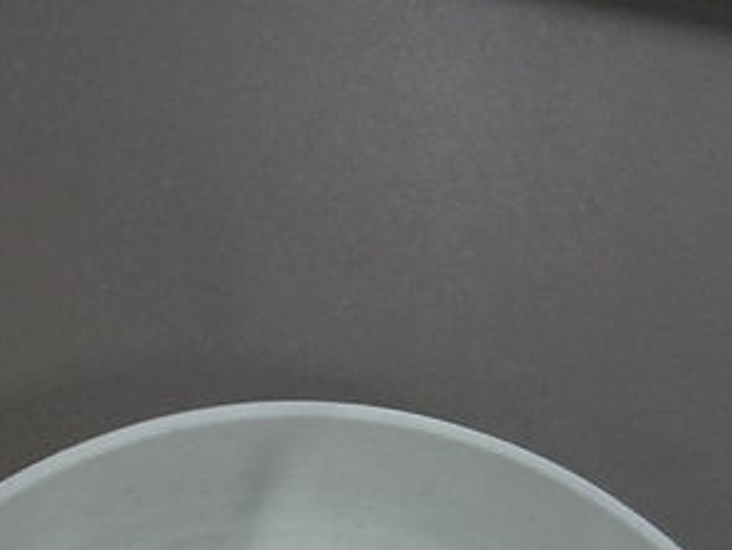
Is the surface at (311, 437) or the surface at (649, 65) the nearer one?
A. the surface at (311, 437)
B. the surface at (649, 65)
A
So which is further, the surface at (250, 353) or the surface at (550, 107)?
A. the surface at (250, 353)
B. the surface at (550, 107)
B
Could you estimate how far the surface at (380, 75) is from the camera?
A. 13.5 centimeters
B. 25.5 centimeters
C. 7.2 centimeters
B
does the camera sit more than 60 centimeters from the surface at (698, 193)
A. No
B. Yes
A
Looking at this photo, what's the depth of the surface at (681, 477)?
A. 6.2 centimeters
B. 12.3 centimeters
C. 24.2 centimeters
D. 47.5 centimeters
C
